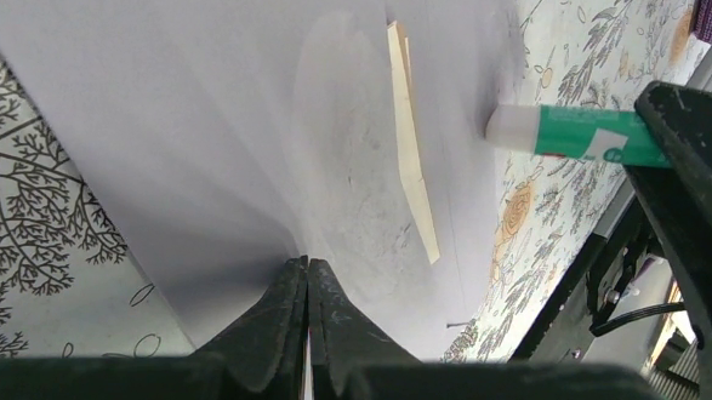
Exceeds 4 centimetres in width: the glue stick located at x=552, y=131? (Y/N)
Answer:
N
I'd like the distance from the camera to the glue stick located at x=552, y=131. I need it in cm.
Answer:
about 19.1 centimetres
